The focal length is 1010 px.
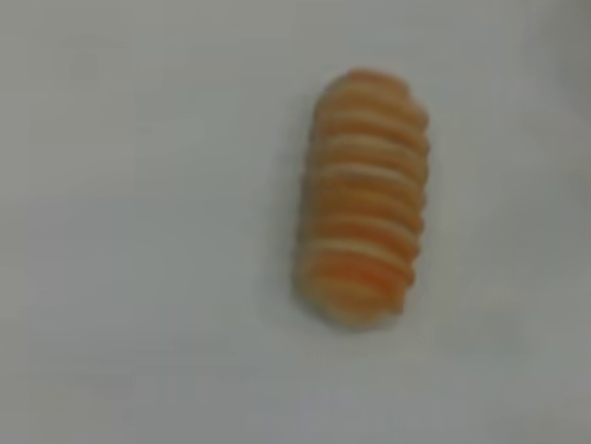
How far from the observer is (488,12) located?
2.085 ft

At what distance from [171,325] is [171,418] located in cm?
4.9

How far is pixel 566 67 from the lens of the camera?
2.021ft

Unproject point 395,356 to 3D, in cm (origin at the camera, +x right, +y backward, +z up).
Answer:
(5.0, -50.4, -6.7)

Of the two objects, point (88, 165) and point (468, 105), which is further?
point (468, 105)

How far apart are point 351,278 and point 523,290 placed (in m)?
0.105

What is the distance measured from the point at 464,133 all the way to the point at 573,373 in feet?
0.512

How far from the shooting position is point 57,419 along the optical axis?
0.474 meters

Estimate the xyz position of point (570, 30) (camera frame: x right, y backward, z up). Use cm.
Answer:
(17.0, -63.2, 11.8)

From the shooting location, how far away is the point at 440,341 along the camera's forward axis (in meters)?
0.510

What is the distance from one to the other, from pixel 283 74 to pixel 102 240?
0.489 feet

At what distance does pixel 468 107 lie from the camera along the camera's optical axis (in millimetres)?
595

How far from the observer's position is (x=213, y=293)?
51.6 cm

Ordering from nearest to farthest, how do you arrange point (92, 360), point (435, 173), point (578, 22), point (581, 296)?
point (92, 360)
point (581, 296)
point (435, 173)
point (578, 22)

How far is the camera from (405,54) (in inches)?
24.13

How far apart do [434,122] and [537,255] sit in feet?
0.331

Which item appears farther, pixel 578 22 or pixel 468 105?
pixel 578 22

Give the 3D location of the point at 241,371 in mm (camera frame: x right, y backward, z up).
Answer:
(-26, -494, -73)

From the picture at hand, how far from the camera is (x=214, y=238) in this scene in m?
0.534

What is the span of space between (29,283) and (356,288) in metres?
0.163

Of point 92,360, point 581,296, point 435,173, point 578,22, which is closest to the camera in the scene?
point 92,360

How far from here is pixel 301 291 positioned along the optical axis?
510 millimetres

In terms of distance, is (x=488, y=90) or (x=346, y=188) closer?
(x=346, y=188)
